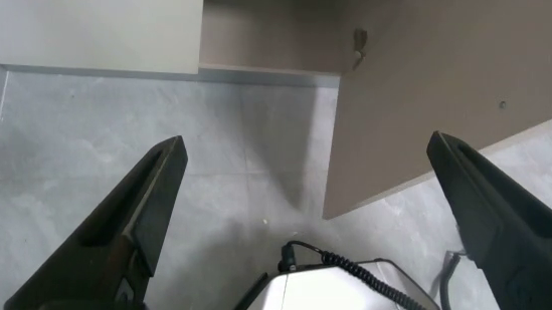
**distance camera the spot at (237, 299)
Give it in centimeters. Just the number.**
71.5

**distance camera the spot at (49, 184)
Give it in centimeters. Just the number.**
69.6

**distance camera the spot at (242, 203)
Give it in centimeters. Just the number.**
79.3

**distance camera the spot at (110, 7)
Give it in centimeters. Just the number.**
54.2

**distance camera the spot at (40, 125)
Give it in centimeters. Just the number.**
72.8

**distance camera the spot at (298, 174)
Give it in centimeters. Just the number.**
85.7

